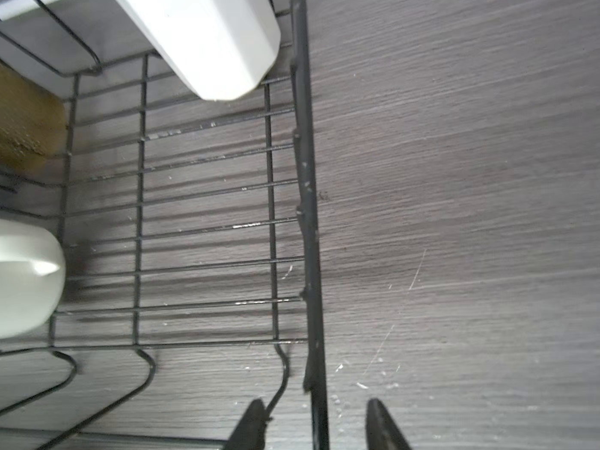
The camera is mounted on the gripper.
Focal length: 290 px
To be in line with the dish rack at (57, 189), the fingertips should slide 245 mm to the left.
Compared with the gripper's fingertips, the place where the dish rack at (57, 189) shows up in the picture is higher.
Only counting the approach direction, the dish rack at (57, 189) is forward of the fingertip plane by 211 mm.
